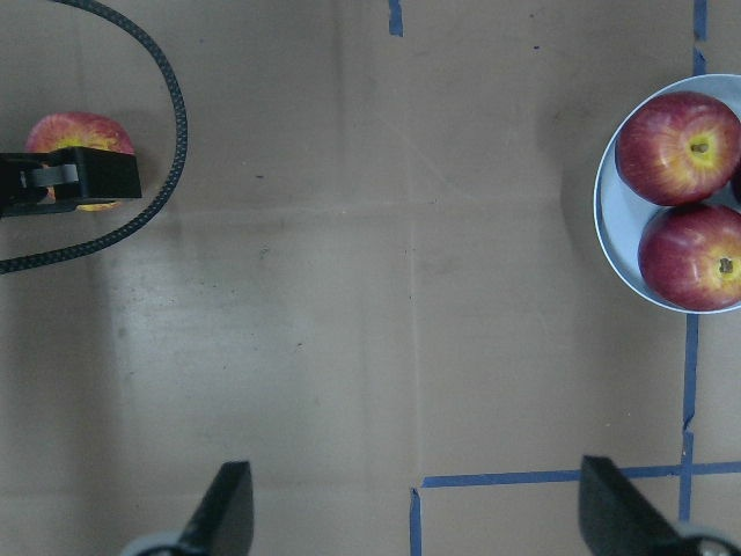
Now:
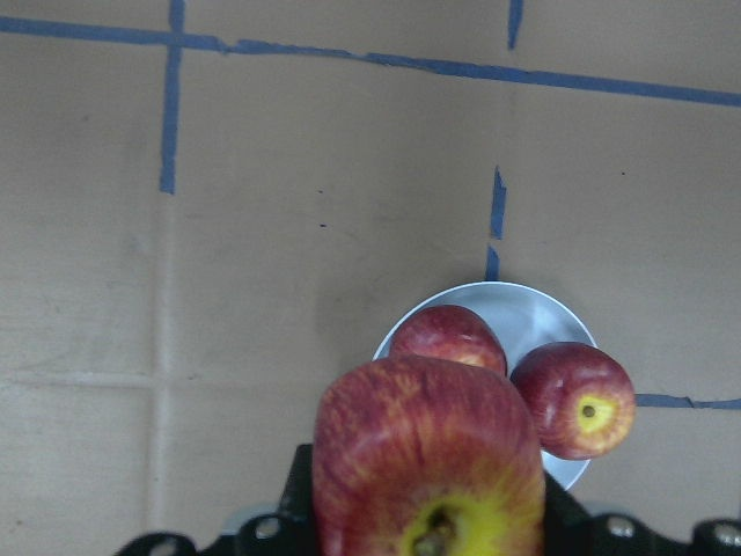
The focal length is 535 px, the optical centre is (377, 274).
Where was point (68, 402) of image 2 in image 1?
[331, 234]
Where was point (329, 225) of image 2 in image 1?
[542, 46]
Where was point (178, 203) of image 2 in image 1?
[407, 43]
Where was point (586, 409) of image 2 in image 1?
out of view
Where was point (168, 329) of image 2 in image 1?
[409, 160]
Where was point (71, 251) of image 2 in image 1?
[321, 100]
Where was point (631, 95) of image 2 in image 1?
out of view
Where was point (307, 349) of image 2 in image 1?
[532, 165]
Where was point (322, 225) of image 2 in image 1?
[535, 47]
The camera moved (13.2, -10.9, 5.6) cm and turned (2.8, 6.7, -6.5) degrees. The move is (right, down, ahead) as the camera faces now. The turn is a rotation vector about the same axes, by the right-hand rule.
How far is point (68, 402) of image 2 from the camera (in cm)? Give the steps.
In image 1: (331, 234)
Lens distortion: small
With the camera's turn undone = (331, 234) rotated by (-2.8, -6.7, 6.5) degrees = (271, 251)
Shift in x = 271 - 68 = 203 px
Pixels from centre = 271 - 377 = -106 px
Depth = (focal length * move right - pixels from centre * move ahead) / shift = (535 * 13.2 - (-106) * 5.6) / 203 = (7062 - (-593.6)) / 203 = 7655.6 / 203 = 37.7 cm
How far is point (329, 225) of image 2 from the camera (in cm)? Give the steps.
In image 1: (542, 46)
Lens distortion: small
With the camera's turn undone = (542, 46) rotated by (-2.8, -6.7, 6.5) degrees = (495, 98)
Shift in x = 495 - 329 = 166 px
Pixels from centre = 495 - 377 = 118 px
Depth = (focal length * move right - pixels from centre * move ahead) / shift = (535 * 13.2 - 118 * 5.6) / 166 = (7062 - 660.8) / 166 = 6401.2 / 166 = 38.6 cm
